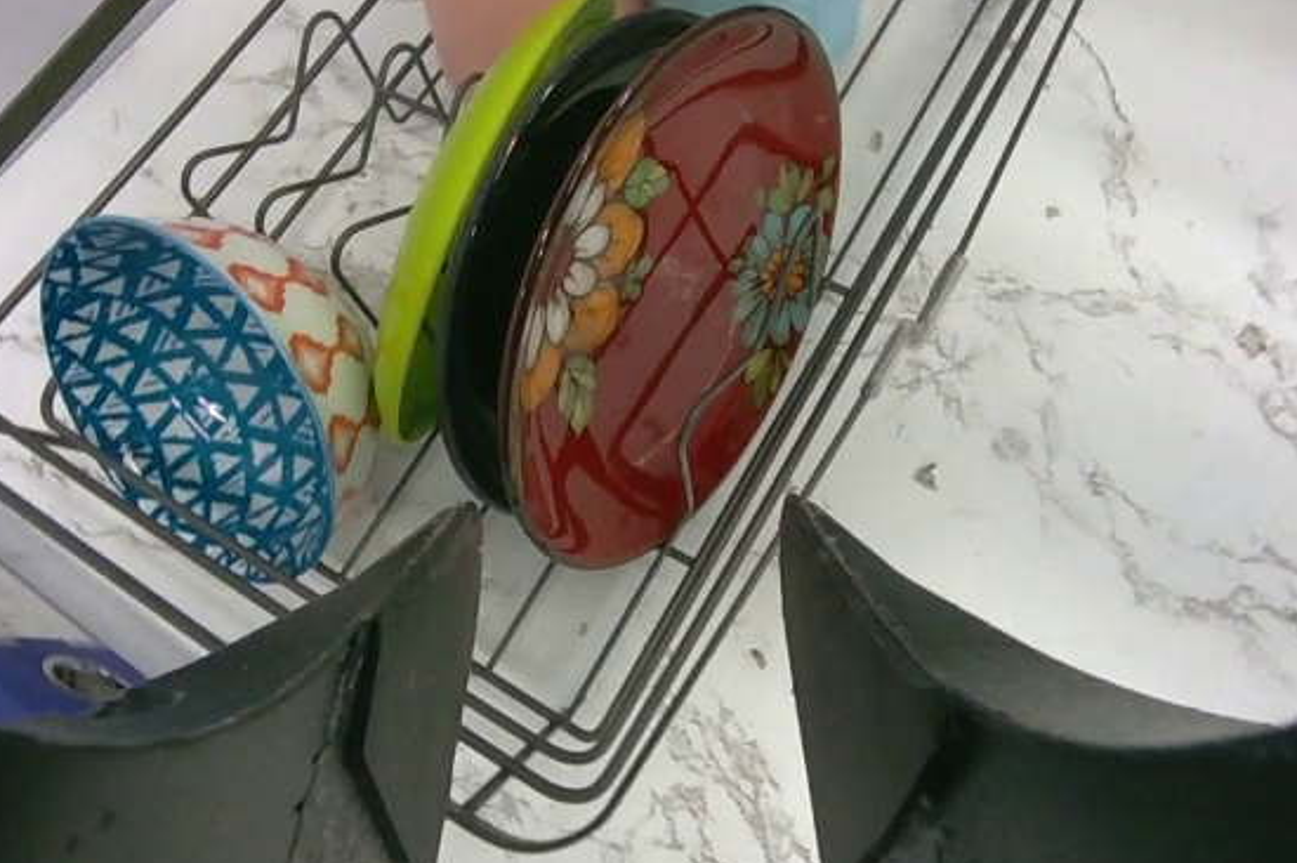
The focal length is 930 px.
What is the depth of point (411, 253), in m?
0.223
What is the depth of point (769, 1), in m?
0.311
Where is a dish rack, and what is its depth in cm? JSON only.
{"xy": [564, 722], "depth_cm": 30.0}
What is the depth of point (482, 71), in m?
0.344
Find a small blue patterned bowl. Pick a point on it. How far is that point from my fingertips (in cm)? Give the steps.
Where the fingertips would meet: pixel (628, 525), depth ≈ 14.9 cm
Small blue patterned bowl: pixel (203, 352), depth ≈ 31.7 cm
Ahead = object depth − fingertip depth = 31.7 − 14.9 = 16.8 cm
Right of the fingertips ≈ -14.8 cm
Down from the fingertips ≈ -3.8 cm
Straight-line distance = √(ahead² + right² + down²) = √(16.8² + (-14.8)² + (-3.8)²) = 22.7 cm
